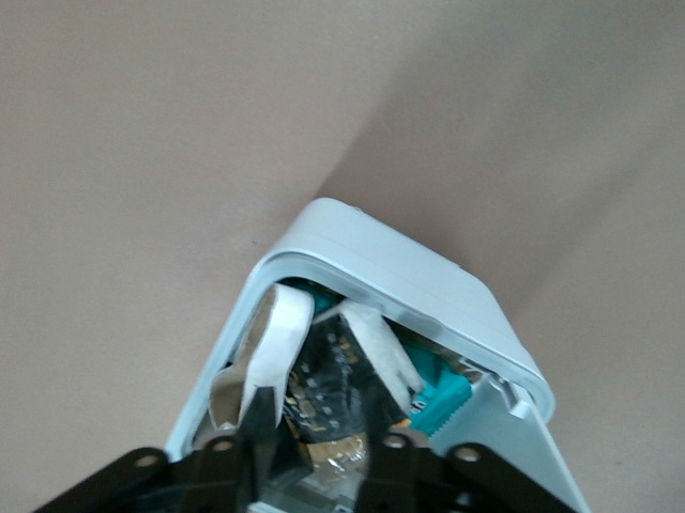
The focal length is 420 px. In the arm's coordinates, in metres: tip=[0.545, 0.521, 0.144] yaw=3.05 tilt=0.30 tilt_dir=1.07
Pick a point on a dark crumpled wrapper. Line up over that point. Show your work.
Dark crumpled wrapper: at (321, 374)
Spot straight below the gripper: (324, 379)
Gap right in the picture ≈ -0.002 m
Gap up in the picture ≈ 0.003 m
Picture right, in the arm's axes = (cos(yaw), sin(yaw)) = (cos(3.05), sin(3.05)) = (-0.996, 0.091)
Picture up, in the arm's axes = (-sin(yaw), cos(yaw)) = (-0.091, -0.996)
Move = gap right × picture right + gap up × picture up = -0.002 × (-0.996, 0.091) + 0.003 × (-0.091, -0.996) = (0.002, -0.003) m
New position = tip + move = (0.545, 0.521) + (0.002, -0.003) = (0.547, 0.518) m
Length of the move = √(0.002² + (-0.003)²) = 0.004 m
Lined up before moving (within 0.02 m)? 0.004 < 0.02, so yes
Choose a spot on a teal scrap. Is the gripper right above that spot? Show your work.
Teal scrap: at (439, 401)
Spot straight below the gripper: (324, 379)
Gap right in the picture ≈ 0.053 m
Gap up in the picture ≈ -0.026 m
Picture right, in the arm's axes = (cos(yaw), sin(yaw)) = (cos(3.05), sin(3.05)) = (-0.996, 0.091)
Picture up, in the arm's axes = (-sin(yaw), cos(yaw)) = (-0.091, -0.996)
Move = gap right × picture right + gap up × picture up = 0.053 × (-0.996, 0.091) + (-0.026) × (-0.091, -0.996) = (-0.050, 0.031) m
New position = tip + move = (0.545, 0.521) + (-0.050, 0.031) = (0.495, 0.552) m
Length of the move = √((-0.050)² + 0.031²) = 0.059 m
Lined up (within 0.02 m)? 0.059 ≥ 0.02, so no
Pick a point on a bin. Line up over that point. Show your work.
Bin: at (375, 251)
Spot straight below the gripper: (324, 379)
Gap right in the picture ≈ 0.019 m
Gap up in the picture ≈ 0.039 m
Picture right, in the arm's axes = (cos(yaw), sin(yaw)) = (cos(3.05), sin(3.05)) = (-0.996, 0.091)
Picture up, in the arm's axes = (-sin(yaw), cos(yaw)) = (-0.091, -0.996)
Move = gap right × picture right + gap up × picture up = 0.019 × (-0.996, 0.091) + 0.039 × (-0.091, -0.996) = (-0.022, -0.037) m
New position = tip + move = (0.545, 0.521) + (-0.022, -0.037) = (0.523, 0.484) m
Length of the move = √((-0.022)² + (-0.037)²) = 0.043 m
Lined up before moving (within 0.02 m)? 0.043 ≥ 0.02, so no
